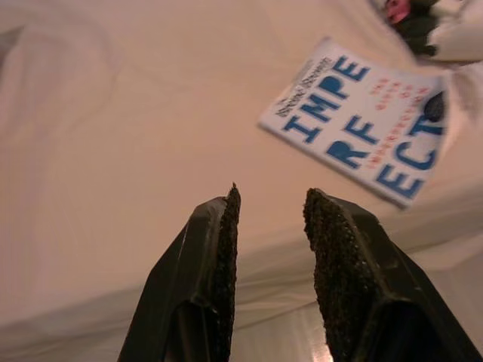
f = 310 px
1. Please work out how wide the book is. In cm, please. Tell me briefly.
The book is approximately 19.6 centimeters in width.
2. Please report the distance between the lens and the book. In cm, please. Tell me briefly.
From where the picture was taken, the book is about 36.5 centimeters away.
